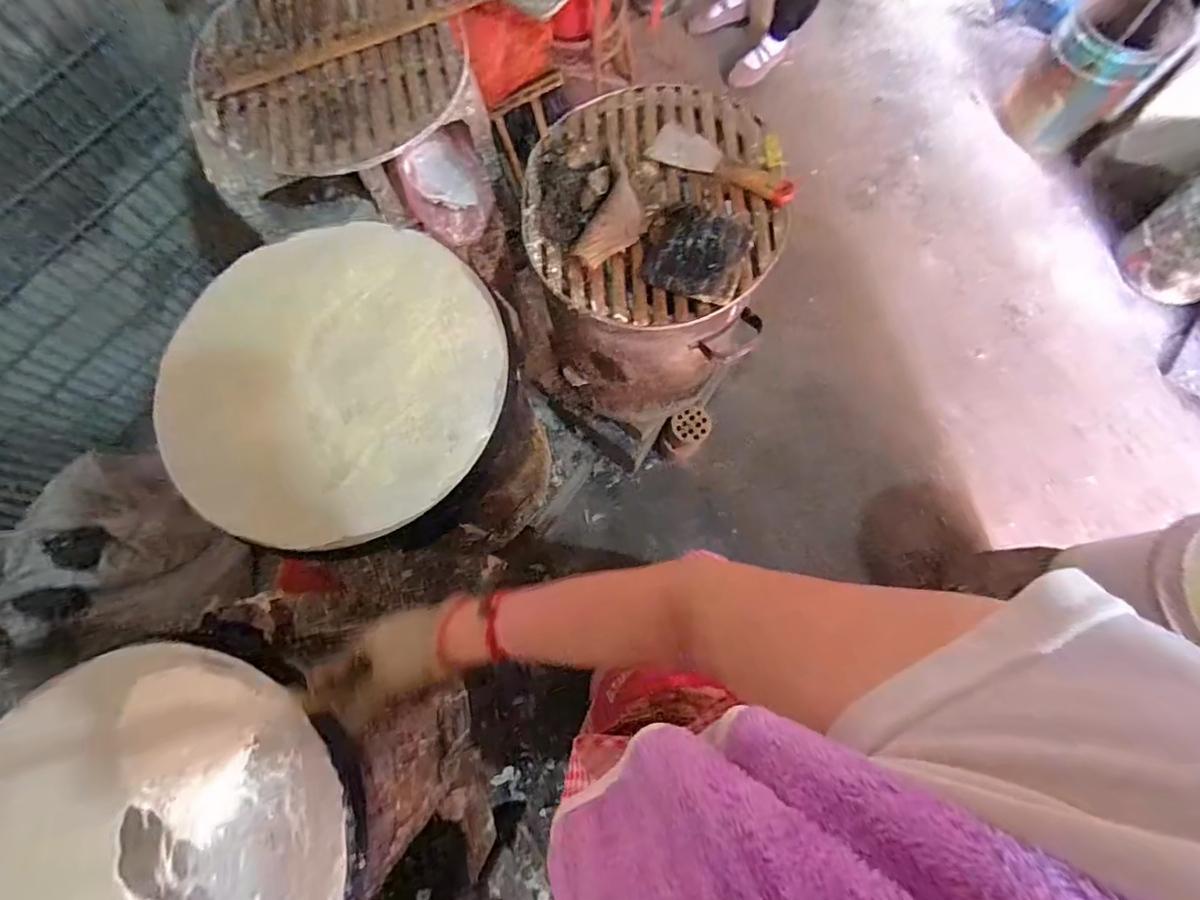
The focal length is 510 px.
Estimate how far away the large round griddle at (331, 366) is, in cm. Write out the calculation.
Opposite edges: (155, 386), (508, 386)
Physical span ≈ 38.5 cm
Apparent span = 508 − 155 = 353 px
Depth = focal length × physical span / apparent span = 510 × 38.5 / 353 = 55.6 cm
